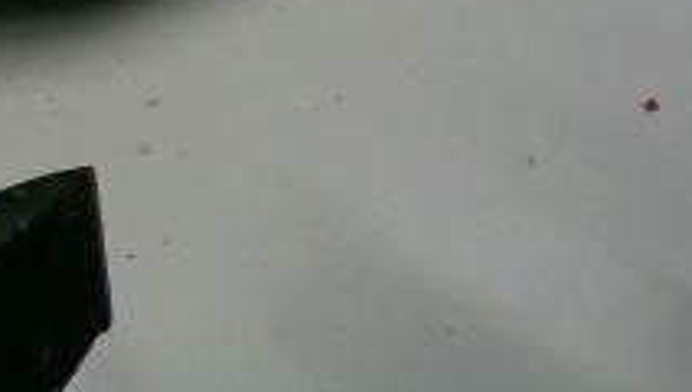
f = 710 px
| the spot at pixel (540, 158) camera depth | 0.136 meters |
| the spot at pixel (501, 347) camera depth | 0.119 meters |
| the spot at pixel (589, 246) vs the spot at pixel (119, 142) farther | the spot at pixel (119, 142) |
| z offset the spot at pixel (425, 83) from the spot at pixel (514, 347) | 0.033 meters |
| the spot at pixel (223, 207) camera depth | 0.146 meters |
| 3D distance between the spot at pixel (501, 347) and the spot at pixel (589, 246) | 0.024 meters |
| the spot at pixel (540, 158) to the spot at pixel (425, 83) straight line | 0.031 meters |
